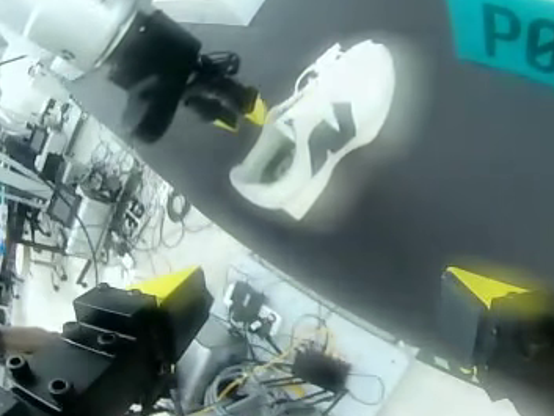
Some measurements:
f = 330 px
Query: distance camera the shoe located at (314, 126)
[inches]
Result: 16.0 inches
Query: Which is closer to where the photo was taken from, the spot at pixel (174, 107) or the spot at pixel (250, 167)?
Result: the spot at pixel (174, 107)
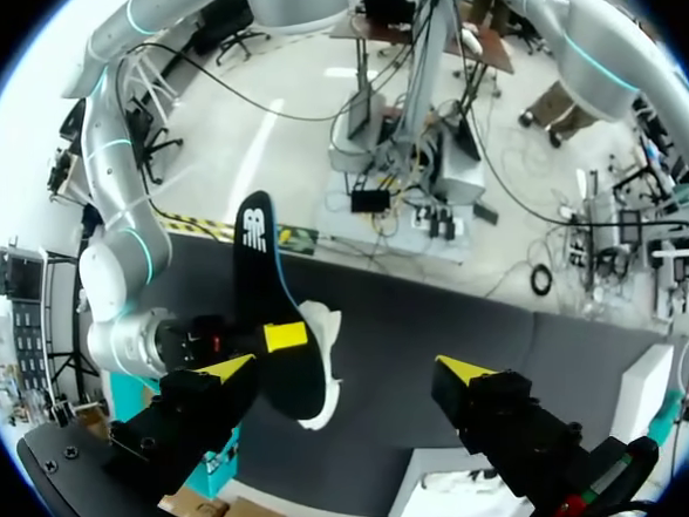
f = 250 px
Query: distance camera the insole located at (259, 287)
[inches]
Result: 9.8 inches
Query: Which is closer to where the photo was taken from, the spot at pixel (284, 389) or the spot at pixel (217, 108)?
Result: the spot at pixel (284, 389)
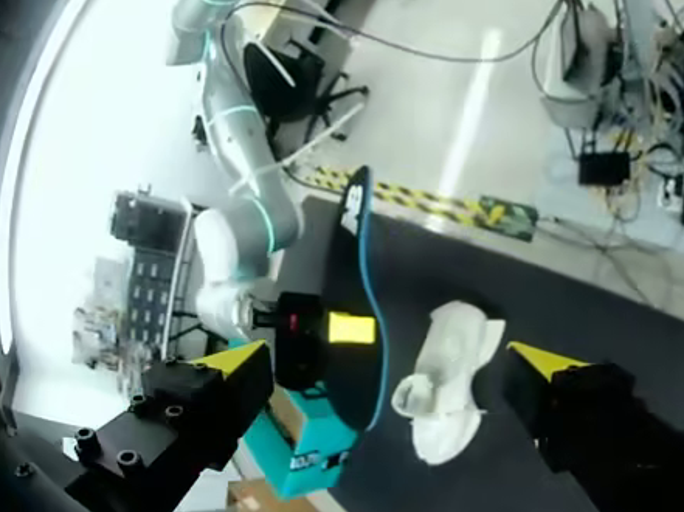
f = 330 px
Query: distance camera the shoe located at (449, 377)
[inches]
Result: 16.8 inches
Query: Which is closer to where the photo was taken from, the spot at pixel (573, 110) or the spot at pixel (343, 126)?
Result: the spot at pixel (573, 110)
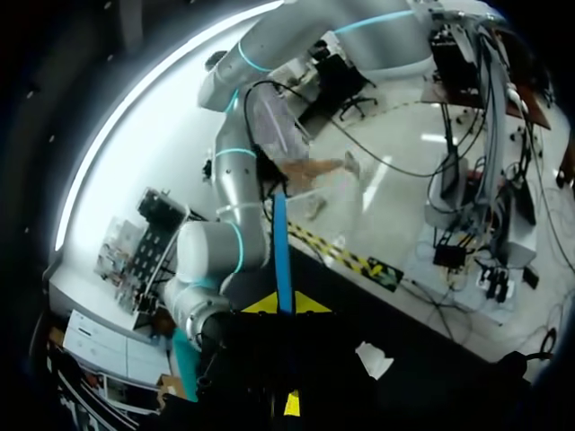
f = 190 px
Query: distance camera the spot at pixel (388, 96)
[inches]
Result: 82.1 inches
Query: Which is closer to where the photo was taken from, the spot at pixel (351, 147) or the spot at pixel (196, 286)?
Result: the spot at pixel (196, 286)
